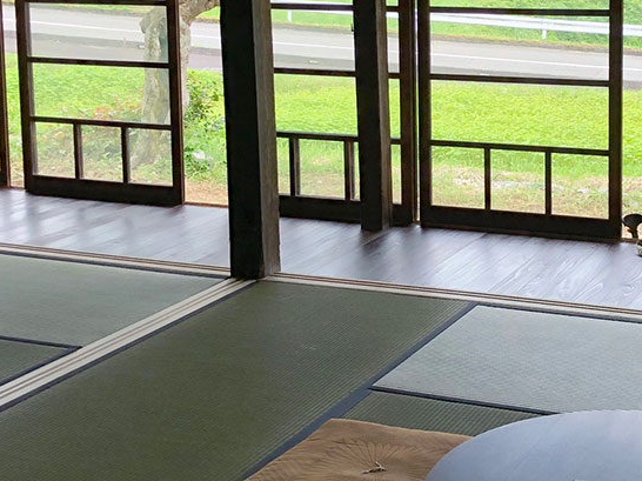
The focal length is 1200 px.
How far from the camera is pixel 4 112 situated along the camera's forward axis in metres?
8.37

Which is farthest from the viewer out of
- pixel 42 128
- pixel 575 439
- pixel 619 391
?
pixel 42 128

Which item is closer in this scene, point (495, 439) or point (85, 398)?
point (495, 439)

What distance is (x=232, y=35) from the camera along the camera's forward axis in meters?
5.73

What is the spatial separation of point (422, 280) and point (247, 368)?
4.46ft

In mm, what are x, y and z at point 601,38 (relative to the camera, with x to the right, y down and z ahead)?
(1520, -1093, 6349)

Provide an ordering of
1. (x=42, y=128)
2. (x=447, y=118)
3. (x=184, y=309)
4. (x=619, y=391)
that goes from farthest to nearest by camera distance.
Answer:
(x=42, y=128) → (x=447, y=118) → (x=184, y=309) → (x=619, y=391)

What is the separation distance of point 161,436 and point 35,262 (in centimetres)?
244

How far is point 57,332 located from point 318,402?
142 centimetres

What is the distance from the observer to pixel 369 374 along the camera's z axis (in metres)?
4.62

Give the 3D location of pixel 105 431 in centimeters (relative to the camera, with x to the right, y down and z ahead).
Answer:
(-71, 63, 423)

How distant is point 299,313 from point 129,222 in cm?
216

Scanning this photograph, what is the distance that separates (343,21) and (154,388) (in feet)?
9.84

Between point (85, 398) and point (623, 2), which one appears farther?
point (623, 2)

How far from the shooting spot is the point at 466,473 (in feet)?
9.80

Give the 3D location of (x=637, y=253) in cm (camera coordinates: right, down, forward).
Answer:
(167, 7, 624)

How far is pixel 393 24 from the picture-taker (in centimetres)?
690

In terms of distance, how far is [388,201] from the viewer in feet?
23.0

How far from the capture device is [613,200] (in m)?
6.49

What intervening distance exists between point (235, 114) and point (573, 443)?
10.3 ft

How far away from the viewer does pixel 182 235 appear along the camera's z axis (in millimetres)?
6894

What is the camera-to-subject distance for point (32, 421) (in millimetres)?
4363

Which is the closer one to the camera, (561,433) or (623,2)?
(561,433)
